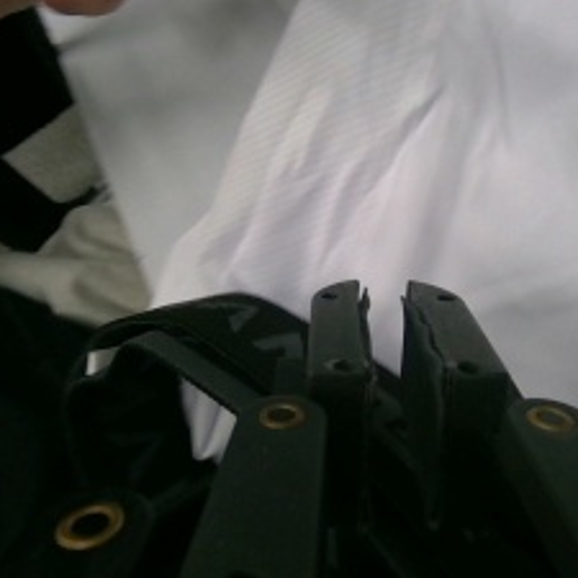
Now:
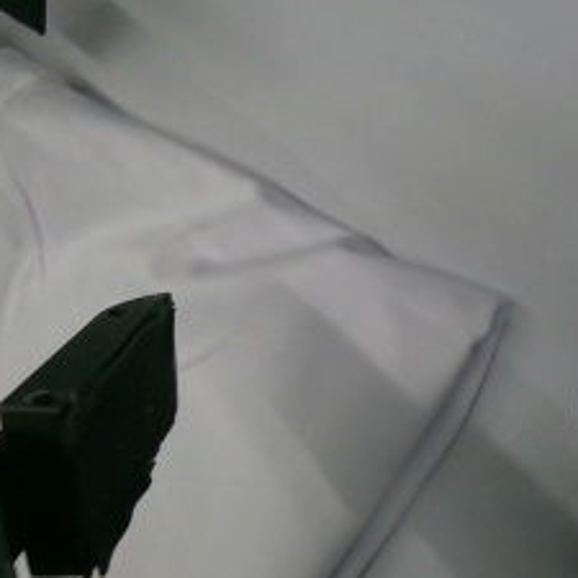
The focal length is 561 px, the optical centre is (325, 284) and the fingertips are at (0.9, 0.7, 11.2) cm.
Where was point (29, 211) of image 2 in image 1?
[497, 67]
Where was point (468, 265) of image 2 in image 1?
out of view
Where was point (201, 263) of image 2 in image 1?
out of view
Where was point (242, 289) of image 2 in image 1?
out of view
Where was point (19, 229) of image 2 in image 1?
[482, 90]
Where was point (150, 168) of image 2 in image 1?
out of view
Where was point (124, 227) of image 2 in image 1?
out of view
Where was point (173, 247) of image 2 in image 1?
out of view
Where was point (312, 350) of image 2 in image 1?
out of view
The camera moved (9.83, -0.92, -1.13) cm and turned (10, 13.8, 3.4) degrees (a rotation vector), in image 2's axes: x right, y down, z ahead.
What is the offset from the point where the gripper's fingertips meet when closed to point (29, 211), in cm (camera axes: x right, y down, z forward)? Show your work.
In image 1: (497, 67)
Lens distortion: small
With the camera's turn undone = (497, 67) rotated by (-10, -13.8, -3.4) degrees = (343, 175)
Disparity in x = 343 − 29 = 314 px
Pixels from centre = 343 − 325 = 18 px
Depth = (focal length × move right − pixels from centre × move ahead) ÷ disparity = (561 × 9.83 − 18 × (-1.13)) ÷ 314 = (5514.63 − (-20.34)) ÷ 314 = 5534.97 ÷ 314 = 17.6 cm
Right of the camera = (x − centre x) × depth ÷ focal length = (29 − 325) × 17.6 ÷ 561 = -9.3 cm
Down from the camera = (y − centre y) × depth ÷ focal length = (211 − 284) × 17.6 ÷ 561 = -2.3 cm
From the fingertips = (right, down, depth) − fingertips = (-9.3, -2.3, 17.6) − (0.9, 0.7, 11.2) = (-10.2, -3.0, 6.4) cm
Between the fingers? no
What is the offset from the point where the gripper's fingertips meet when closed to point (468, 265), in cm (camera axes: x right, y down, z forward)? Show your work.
In image 1: out of view, so can't triangulate
Estimated depth ≈ 14.0 cm
Right of the camera = (x − centre x) × depth ÷ focal length = (468 − 325) × 14.0 ÷ 561 = 3.6 cm
Down from the camera = (y − centre y) × depth ÷ focal length = (265 − 284) × 14.0 ÷ 561 = -0.5 cm
From the fingertips = (right, down, depth) − fingertips = (3.6, -0.5, 14.0) − (0.9, 0.7, 11.2) = (2.7, -1.2, 2.8) cm
Between the fingers? no
